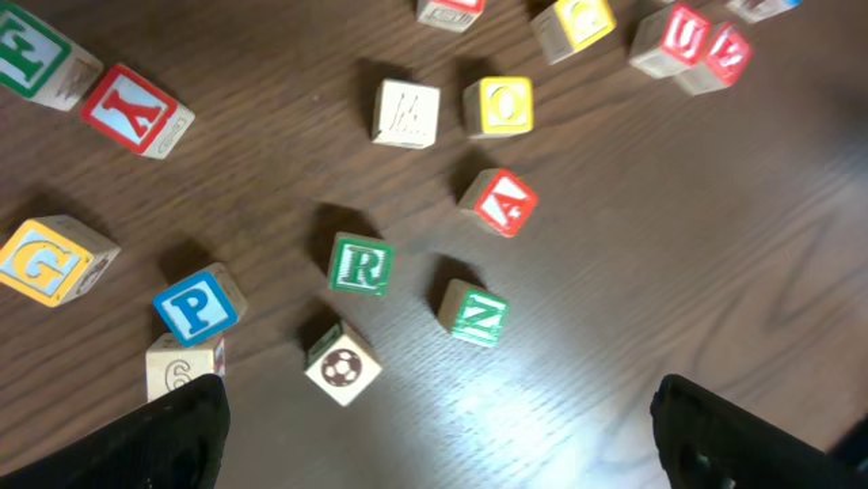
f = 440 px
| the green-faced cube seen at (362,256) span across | 3 cm |
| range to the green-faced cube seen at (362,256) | 23 cm |
